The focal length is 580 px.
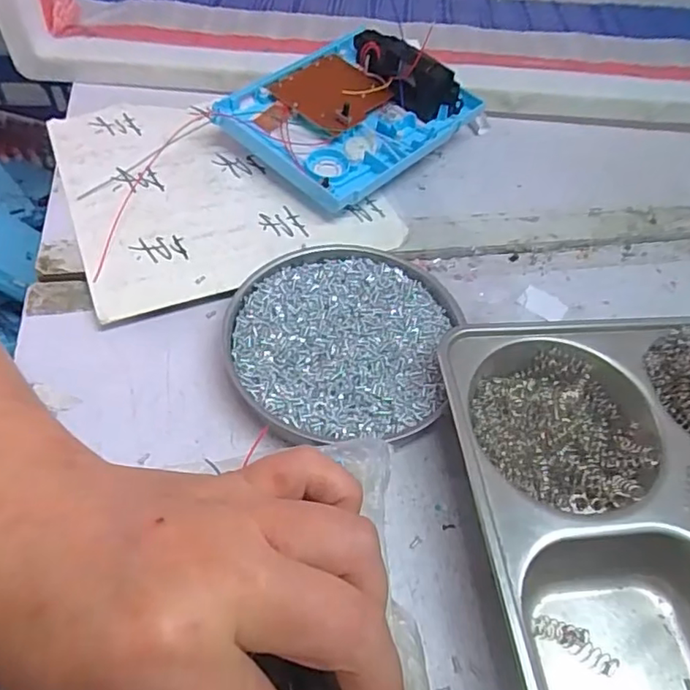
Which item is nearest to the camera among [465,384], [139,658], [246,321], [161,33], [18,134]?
[139,658]

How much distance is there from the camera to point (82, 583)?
0.498 ft

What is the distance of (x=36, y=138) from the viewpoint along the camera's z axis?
1.076m

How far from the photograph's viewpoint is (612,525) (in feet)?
0.865

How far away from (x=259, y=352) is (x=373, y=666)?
201 mm

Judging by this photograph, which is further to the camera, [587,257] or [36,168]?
[36,168]

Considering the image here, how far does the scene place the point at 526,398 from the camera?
31.7 cm

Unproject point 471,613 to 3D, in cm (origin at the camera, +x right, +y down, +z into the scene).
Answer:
(5.8, 12.4, 26.9)

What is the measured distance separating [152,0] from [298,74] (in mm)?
201

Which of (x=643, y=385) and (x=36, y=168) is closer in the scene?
(x=643, y=385)

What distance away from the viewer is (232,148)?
45.1 centimetres

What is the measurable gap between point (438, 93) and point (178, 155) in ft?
0.669

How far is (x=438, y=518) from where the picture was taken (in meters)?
0.296

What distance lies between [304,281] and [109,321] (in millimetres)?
118

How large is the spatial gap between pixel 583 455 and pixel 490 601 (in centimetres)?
8.7

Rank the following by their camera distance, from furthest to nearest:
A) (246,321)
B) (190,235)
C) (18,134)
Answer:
(18,134) → (190,235) → (246,321)

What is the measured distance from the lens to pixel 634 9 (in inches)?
24.09

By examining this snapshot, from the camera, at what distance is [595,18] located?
0.577m

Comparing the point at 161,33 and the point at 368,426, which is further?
the point at 161,33

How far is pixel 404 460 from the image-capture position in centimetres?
31.3

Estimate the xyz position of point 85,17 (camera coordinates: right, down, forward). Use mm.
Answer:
(-228, -287, 513)

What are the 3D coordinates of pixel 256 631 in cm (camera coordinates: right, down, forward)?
(-2.3, 7.5, 15.4)

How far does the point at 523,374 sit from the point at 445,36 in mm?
366
